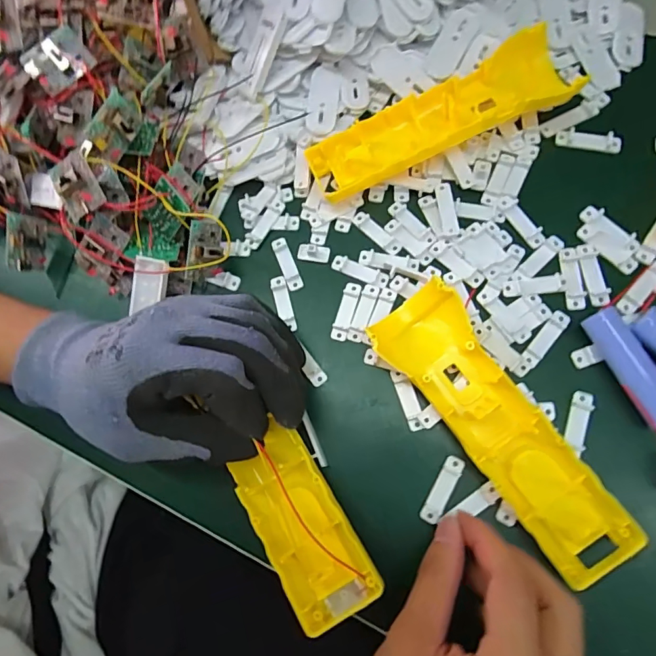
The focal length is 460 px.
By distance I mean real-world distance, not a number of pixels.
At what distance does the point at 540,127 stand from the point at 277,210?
17.3 cm

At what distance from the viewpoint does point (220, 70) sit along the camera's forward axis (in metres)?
0.32

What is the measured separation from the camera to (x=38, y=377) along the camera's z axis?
0.804ft

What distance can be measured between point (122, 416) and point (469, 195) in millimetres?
232

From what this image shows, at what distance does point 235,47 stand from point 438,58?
0.14 meters

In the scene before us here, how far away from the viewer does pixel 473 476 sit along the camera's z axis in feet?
0.81

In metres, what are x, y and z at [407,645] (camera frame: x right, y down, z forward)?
(0.034, 0.136, 0.195)

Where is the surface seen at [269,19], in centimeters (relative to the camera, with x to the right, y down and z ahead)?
(-3.6, -19.2, 28.3)

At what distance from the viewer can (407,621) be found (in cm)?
20.2

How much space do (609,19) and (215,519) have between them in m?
0.39

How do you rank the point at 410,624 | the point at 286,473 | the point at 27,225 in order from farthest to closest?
the point at 27,225 → the point at 286,473 → the point at 410,624

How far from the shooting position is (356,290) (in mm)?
280

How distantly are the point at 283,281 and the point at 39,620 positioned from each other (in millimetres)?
284

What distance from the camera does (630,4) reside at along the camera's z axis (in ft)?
0.95

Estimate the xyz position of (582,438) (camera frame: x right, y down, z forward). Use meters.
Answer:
(0.134, 0.058, 0.240)

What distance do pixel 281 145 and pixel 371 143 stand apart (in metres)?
0.06

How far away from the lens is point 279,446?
0.25 metres

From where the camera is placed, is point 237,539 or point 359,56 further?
point 359,56

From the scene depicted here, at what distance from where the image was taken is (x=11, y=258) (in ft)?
0.99

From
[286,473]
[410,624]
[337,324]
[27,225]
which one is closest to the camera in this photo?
[410,624]

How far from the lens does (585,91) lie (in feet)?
0.92

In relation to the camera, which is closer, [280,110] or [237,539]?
[237,539]

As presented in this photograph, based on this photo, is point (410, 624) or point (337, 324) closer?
point (410, 624)
